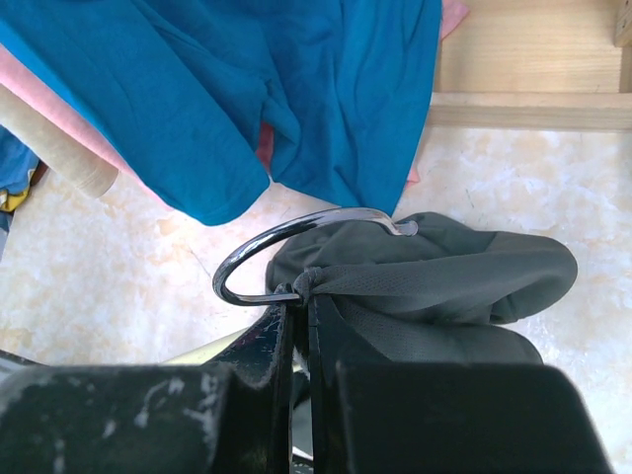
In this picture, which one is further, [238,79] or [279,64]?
[279,64]

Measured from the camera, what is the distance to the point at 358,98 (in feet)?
1.436

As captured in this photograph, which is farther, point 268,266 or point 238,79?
point 268,266

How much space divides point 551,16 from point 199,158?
17.67 inches

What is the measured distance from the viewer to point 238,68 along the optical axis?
1.075ft

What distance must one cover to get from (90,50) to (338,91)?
0.289 metres

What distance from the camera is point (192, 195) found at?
10.97 inches

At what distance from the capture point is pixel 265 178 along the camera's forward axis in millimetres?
324

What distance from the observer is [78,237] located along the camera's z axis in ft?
2.013

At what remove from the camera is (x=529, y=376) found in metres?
0.034

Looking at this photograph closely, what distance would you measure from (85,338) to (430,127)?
0.572 metres

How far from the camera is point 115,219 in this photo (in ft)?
1.962

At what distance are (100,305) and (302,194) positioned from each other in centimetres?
35.2

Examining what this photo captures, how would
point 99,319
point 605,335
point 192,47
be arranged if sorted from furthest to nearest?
point 99,319 > point 605,335 > point 192,47

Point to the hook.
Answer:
(326, 212)

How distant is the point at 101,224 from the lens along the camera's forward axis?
60.4 cm

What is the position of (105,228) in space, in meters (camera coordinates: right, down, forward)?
(-0.329, -0.018, 0.600)

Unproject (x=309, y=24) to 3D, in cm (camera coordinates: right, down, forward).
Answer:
(-0.7, -25.4, 45.1)
